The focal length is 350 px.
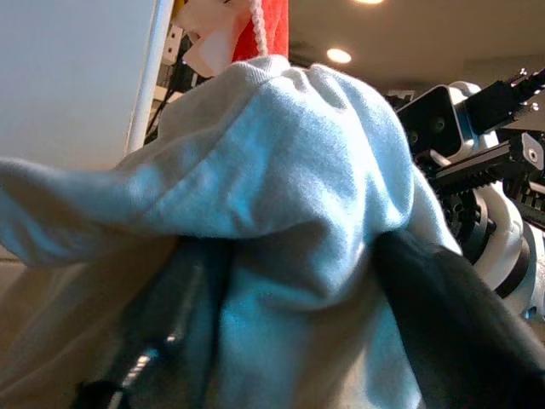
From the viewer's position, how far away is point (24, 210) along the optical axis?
0.080 meters

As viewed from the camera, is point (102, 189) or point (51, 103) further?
point (51, 103)

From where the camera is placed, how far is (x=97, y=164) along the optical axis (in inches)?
9.83

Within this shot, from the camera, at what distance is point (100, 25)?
22.2 centimetres

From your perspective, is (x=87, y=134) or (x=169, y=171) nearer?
(x=169, y=171)

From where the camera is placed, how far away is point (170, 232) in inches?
2.96

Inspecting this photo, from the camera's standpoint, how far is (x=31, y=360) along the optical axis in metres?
0.096

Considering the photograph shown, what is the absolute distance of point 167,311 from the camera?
0.062 meters

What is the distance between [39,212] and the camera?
0.261ft

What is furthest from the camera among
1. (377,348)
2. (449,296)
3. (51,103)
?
(51,103)

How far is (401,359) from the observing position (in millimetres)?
89

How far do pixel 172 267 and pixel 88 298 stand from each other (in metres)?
0.040

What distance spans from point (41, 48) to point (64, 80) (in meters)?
0.020

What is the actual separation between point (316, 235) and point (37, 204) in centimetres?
6.4

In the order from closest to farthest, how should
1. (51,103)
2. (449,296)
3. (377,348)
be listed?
1. (449,296)
2. (377,348)
3. (51,103)

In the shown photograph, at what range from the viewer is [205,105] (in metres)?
0.089

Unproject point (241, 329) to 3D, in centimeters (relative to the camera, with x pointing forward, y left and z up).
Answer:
(8.2, 0.8, -3.0)

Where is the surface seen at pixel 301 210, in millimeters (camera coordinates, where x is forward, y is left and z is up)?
(72, -5, -1)

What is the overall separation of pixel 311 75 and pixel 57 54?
206 millimetres

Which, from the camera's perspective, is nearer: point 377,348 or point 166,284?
point 166,284

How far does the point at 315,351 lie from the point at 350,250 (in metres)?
0.028

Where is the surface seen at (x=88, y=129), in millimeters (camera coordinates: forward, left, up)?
(239, 130, 54)
